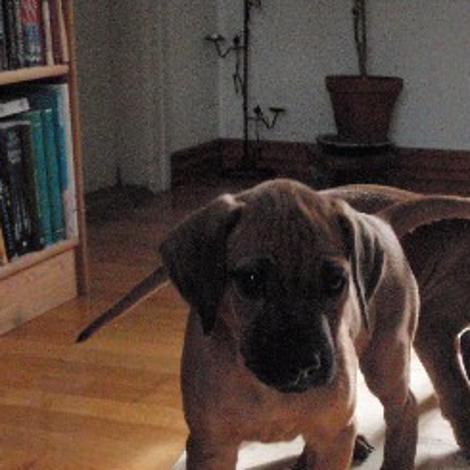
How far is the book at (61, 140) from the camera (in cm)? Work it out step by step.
Edges: (49, 84), (62, 237)
Physical size ≈ 36.3 cm
Size in pixels = √((62 - 49)² + (237 - 84)²) = 154 px
Focal length ≈ 1030 px
Depth = focal length · physical size / size in pixels = 1030 · 36.3 / 154 = 242.8 cm
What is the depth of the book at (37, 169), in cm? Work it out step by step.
Edges: (31, 110), (47, 245)
Physical size ≈ 31.0 cm
Size in pixels = √((47 - 31)² + (245 - 110)²) = 136 px
Depth = focal length · physical size / size in pixels = 1030 · 31.0 / 136 = 234.8 cm
